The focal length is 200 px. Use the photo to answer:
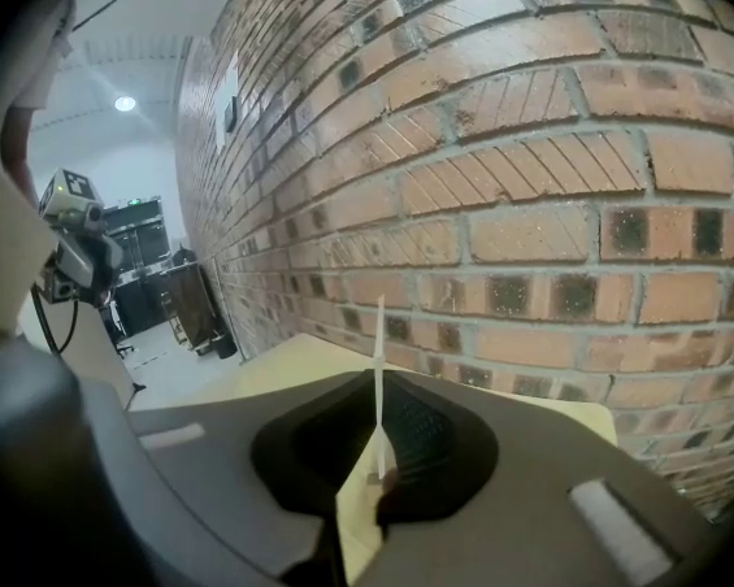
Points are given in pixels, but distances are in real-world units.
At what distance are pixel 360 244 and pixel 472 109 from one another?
208 millimetres

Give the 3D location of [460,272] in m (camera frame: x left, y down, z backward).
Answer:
(-0.099, -0.022, -0.194)

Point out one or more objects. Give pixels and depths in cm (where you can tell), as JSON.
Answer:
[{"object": "thin white card", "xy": [381, 326]}, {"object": "brick wall", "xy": [524, 182], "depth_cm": 12.2}]

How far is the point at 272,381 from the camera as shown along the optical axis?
0.357 metres

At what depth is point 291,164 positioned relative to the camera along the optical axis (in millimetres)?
306

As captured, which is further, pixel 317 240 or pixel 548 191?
pixel 317 240

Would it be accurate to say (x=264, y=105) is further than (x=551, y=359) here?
Yes

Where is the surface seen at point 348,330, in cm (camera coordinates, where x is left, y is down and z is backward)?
(3.5, 7.1, -37.5)

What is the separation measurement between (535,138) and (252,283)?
834mm

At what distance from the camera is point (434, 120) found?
0.144 m

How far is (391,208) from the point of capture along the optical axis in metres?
0.217

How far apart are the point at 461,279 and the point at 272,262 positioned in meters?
0.475

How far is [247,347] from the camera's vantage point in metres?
1.478

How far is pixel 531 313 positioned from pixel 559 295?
0.107 feet

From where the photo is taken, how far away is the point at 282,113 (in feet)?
0.890

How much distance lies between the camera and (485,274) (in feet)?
0.584

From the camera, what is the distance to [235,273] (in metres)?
0.850

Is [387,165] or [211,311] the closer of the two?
[387,165]
